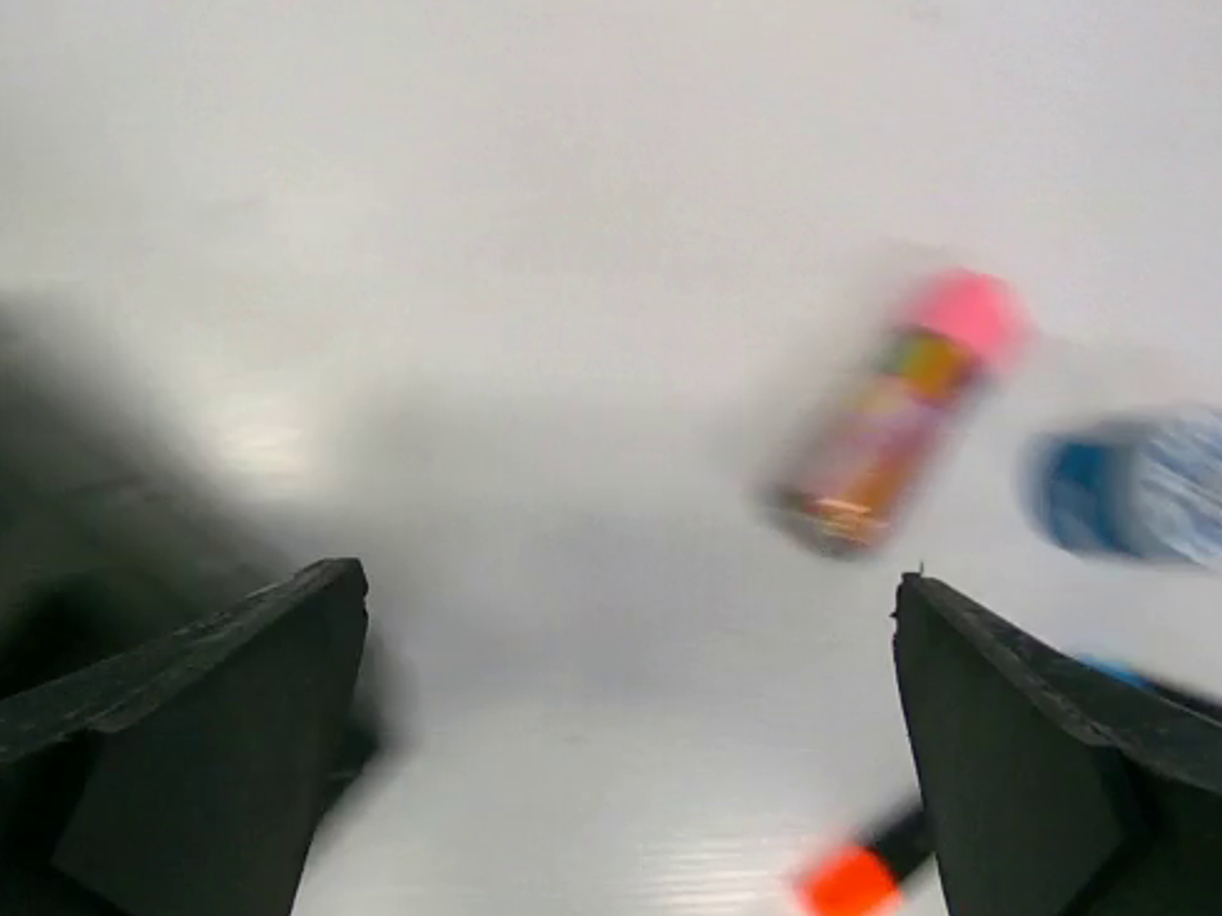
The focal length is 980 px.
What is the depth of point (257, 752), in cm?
11.3
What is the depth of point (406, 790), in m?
0.361
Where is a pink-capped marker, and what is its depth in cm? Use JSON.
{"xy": [847, 486], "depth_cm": 38.4}
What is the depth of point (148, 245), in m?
0.332
